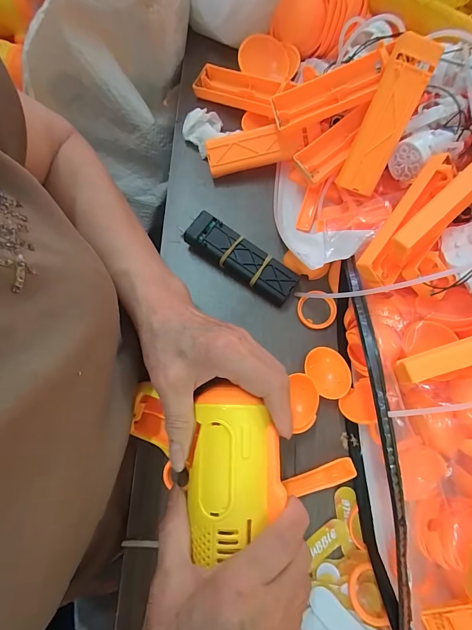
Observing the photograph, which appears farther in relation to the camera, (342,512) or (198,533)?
(342,512)

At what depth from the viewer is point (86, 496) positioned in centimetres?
18.0

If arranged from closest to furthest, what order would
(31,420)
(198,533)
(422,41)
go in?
1. (31,420)
2. (198,533)
3. (422,41)

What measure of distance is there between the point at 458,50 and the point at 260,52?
0.181m

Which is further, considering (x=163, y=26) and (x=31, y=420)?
(x=163, y=26)

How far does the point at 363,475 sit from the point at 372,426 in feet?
0.128

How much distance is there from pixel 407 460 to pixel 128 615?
252 millimetres

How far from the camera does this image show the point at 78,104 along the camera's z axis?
36.3 cm

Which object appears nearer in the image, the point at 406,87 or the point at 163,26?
the point at 406,87

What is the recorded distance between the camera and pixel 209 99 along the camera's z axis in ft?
1.136

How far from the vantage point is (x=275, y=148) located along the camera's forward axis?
0.310m

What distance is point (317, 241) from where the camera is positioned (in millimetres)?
290

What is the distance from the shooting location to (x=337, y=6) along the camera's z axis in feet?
1.051

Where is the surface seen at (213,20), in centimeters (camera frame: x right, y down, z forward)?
(-2.3, -31.1, 34.4)

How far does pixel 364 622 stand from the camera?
22.9 cm

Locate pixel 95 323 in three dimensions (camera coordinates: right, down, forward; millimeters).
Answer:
(-79, 5, 183)

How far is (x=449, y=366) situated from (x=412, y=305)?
6.3cm

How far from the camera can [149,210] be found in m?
0.431

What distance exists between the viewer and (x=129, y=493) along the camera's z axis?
0.275 meters

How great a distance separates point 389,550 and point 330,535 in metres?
0.042

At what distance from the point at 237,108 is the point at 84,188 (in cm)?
18.4

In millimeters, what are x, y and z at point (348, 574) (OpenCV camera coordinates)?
(84, 194, 244)

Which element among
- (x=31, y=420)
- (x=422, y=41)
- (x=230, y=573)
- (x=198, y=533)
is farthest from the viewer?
(x=422, y=41)
